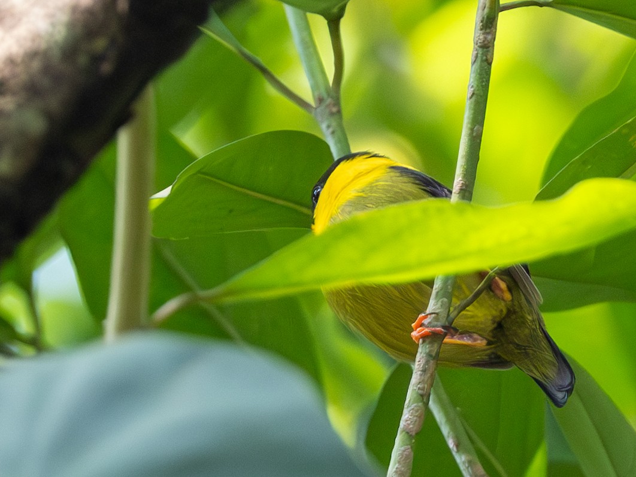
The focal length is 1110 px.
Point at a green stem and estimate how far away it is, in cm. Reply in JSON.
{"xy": [133, 222], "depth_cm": 33.0}
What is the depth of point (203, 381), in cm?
28.1
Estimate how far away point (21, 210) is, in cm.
33.3
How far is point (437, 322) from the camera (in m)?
0.379
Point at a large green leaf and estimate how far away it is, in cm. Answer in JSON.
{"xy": [448, 239], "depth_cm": 30.8}
